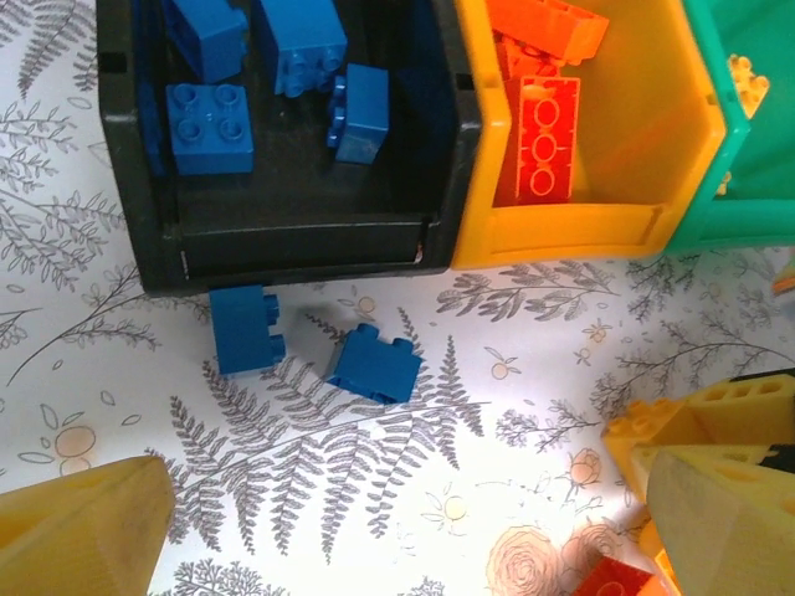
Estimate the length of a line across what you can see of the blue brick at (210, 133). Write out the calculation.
Physical span ~ 3.6 cm
Edges: (207, 85), (213, 174)
Span in the image = sqrt((213 - 207)**2 + (174 - 85)**2) = 89 px
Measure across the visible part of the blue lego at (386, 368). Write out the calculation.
Physical span ~ 3.1 cm
Edges: (341, 351), (415, 379)
Span in the image = sqrt((415 - 341)**2 + (379 - 351)**2) = 79 px
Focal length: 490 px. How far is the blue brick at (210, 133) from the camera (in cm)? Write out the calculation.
Depth = focal length * physical span / span in the image = 490 * 3.6 / 89 = 19.8 cm
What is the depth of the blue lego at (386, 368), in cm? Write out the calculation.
Depth = focal length * physical span / span in the image = 490 * 3.1 / 79 = 19.2 cm
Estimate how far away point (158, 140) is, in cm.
16.4
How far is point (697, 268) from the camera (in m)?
0.295
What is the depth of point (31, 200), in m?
0.193
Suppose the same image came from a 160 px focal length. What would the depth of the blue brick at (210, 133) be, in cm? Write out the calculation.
Depth = focal length * physical span / span in the image = 160 * 3.6 / 89 = 6.5 cm
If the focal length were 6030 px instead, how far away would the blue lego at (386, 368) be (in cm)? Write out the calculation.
Depth = focal length * physical span / span in the image = 6030 * 3.1 / 79 = 236.6 cm
